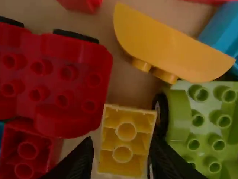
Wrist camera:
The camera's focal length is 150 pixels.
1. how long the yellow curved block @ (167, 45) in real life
0.059 meters
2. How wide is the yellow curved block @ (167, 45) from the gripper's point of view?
0.026 meters
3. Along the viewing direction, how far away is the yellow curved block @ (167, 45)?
0.072 meters
